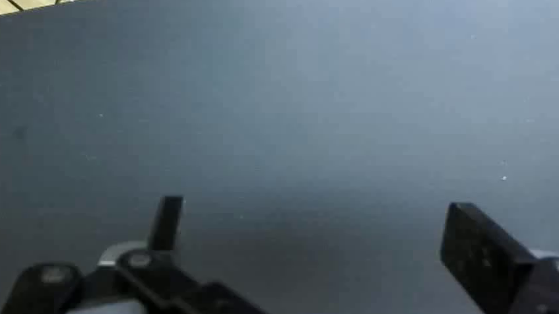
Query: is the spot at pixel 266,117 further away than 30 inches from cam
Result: No.
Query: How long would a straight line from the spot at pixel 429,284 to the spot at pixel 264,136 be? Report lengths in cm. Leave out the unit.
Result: 20.8
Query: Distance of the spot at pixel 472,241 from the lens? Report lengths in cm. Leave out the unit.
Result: 15.0
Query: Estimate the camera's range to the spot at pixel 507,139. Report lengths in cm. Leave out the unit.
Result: 44.5
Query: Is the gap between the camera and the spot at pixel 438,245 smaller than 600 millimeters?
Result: Yes.
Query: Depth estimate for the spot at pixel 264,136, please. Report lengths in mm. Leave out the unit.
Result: 465
